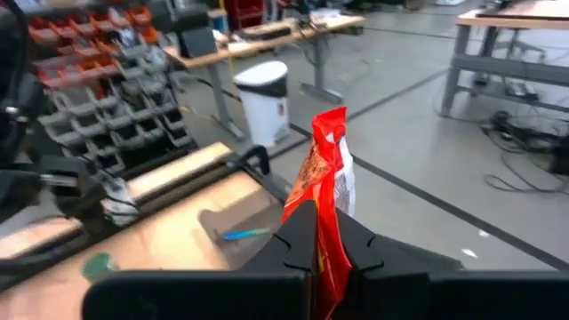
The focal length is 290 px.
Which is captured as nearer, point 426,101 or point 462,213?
point 462,213

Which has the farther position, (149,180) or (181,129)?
(181,129)

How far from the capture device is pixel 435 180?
6.413 ft

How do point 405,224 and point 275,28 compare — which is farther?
point 275,28

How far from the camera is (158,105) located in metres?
2.195

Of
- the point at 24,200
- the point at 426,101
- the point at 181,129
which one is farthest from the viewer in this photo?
the point at 426,101

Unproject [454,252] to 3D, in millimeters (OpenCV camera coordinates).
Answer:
(876, 470, 1482)

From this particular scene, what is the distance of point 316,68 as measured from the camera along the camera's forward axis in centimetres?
310.9

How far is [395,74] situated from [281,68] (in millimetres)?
1931

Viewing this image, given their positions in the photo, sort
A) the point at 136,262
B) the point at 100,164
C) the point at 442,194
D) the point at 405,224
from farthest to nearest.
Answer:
1. the point at 100,164
2. the point at 442,194
3. the point at 405,224
4. the point at 136,262

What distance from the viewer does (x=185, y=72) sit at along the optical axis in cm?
437.2

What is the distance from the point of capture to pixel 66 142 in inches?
74.13

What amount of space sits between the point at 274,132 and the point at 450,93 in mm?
1602

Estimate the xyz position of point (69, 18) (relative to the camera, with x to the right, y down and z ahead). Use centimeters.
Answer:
(-130.3, -86.8, 171.9)

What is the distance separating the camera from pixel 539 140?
210.7 cm

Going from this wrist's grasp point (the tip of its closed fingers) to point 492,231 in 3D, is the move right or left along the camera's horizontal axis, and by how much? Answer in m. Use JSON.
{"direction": "right", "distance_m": 1.125}

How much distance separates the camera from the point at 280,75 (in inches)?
87.37

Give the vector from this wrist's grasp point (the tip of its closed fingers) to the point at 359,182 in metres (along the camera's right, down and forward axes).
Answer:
(0.510, 0.126, 1.926)

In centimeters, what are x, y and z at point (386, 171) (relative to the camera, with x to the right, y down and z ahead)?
(73.4, 6.5, 210.3)

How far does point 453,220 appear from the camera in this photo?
65.24 inches

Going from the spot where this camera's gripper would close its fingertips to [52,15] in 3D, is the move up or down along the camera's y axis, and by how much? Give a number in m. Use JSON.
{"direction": "up", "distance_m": 0.876}

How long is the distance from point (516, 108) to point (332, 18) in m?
1.869

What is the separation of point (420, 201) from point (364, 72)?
7.854 feet

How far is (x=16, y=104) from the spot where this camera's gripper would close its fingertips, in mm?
369

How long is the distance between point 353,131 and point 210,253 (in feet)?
7.293

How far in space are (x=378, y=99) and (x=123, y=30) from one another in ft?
7.852

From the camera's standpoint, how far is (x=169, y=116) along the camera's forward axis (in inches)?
90.54
